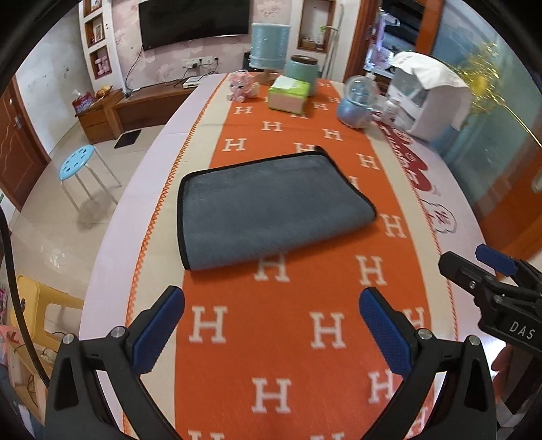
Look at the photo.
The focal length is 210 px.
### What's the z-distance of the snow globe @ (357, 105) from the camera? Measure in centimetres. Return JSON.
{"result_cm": 44}

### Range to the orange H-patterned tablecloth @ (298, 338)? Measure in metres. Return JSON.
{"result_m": 0.23}

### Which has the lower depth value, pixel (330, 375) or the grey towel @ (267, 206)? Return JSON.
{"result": "pixel (330, 375)"}

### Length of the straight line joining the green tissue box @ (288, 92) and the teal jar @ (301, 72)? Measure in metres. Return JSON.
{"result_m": 0.14}

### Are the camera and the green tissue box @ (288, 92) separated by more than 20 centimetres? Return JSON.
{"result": true}

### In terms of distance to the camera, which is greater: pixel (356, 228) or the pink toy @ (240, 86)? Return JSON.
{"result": "pink toy @ (240, 86)"}

